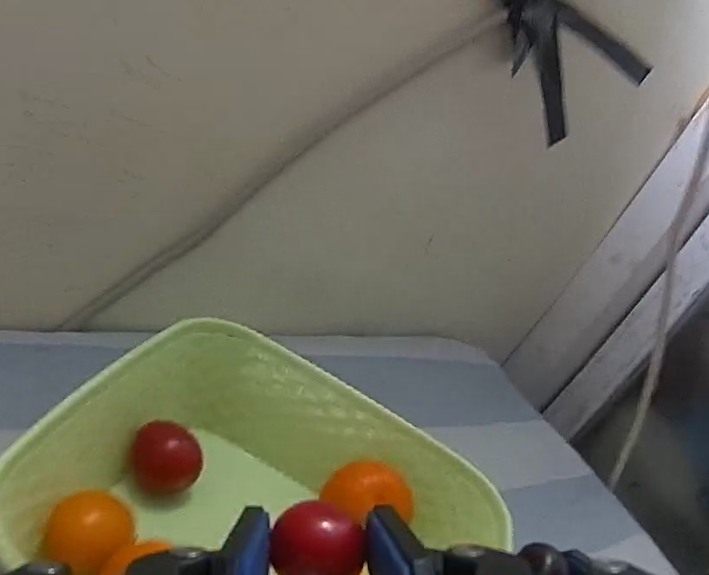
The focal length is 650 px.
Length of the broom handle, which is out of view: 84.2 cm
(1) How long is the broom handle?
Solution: The broom handle is 84.2 cm long.
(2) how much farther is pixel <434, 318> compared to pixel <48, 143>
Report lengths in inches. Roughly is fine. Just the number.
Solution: 10
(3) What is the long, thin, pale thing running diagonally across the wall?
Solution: A cable or cord
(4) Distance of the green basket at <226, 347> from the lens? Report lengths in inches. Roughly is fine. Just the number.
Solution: 11
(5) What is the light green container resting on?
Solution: A striped surface
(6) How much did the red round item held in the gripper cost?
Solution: I can't tell its price from the photo.
